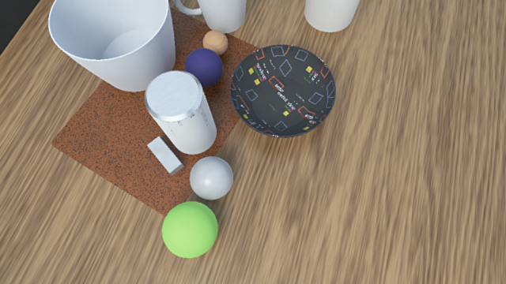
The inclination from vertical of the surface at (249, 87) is 48 deg.
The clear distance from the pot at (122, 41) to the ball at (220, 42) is 4 centimetres.
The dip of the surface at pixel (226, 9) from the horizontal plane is 85 deg.
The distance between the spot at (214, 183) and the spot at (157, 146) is 12 centimetres.
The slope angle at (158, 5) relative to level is 80 deg.
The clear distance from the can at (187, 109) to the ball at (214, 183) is 2 centimetres.
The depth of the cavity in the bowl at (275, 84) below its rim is 4 centimetres.
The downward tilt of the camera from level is 69 deg.
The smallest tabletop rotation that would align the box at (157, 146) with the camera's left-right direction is 49 deg.
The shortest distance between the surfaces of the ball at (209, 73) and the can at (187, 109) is 4 centimetres.
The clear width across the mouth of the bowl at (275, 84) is 15 centimetres.
